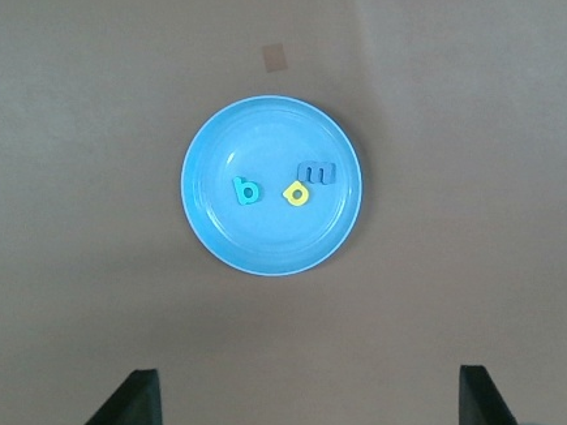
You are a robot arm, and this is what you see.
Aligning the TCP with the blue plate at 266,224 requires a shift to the left.
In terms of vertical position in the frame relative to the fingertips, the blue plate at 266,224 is further up.
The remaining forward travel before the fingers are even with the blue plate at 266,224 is 0.410 metres.
